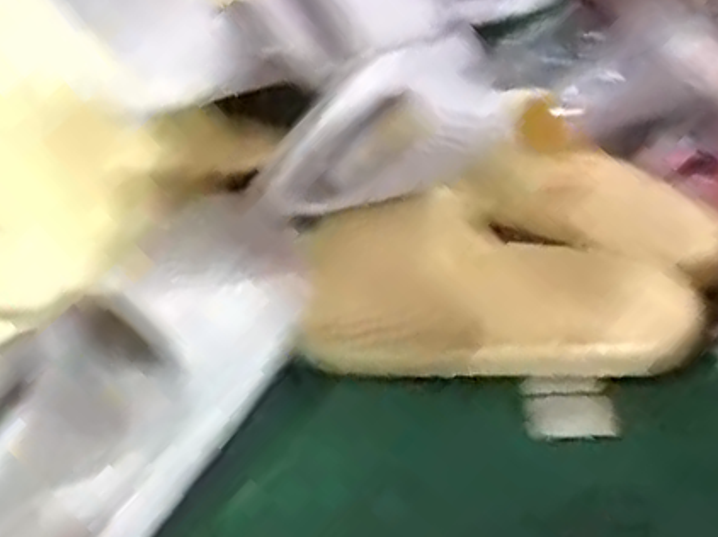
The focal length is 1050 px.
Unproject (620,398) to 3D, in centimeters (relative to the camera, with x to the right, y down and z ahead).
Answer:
(14.2, 7.1, 57.5)

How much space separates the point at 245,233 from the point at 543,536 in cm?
22.3

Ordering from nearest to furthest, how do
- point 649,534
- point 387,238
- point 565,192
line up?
point 649,534, point 387,238, point 565,192

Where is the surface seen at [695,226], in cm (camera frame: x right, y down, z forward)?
(20.9, -2.6, 65.2)

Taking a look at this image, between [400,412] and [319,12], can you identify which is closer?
[400,412]

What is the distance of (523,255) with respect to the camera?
1.988ft

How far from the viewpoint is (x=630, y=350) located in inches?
22.77

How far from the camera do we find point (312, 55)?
23.43 inches

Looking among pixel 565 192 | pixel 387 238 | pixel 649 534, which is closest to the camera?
pixel 649 534

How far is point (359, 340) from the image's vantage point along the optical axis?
57.7 cm

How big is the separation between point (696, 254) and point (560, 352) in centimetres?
12.3

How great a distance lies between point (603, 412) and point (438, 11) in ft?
1.47

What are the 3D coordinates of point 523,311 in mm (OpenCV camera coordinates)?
(92, 24, 587)

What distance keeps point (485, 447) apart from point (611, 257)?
14.0cm

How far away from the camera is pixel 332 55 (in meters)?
0.62

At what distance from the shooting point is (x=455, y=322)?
58.4cm

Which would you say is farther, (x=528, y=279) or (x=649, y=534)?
(x=528, y=279)

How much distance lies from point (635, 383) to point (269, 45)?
272mm

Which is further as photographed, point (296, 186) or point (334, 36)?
point (334, 36)

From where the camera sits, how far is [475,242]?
0.60m

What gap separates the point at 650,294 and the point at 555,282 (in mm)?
55

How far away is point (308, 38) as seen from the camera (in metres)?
0.60

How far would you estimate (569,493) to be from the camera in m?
0.55
